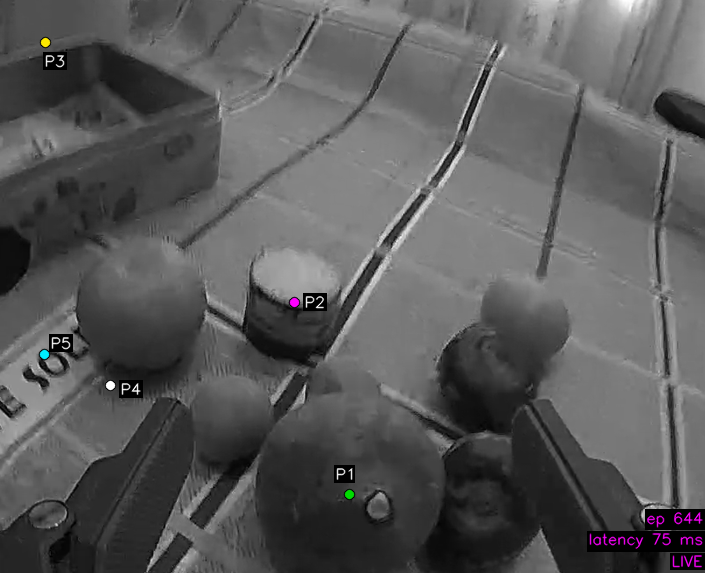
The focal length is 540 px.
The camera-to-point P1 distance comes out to 113 mm.
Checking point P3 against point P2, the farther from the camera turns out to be point P3.
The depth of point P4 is 171 mm.
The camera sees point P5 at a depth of 172 mm.
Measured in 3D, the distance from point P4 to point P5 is 30 mm.
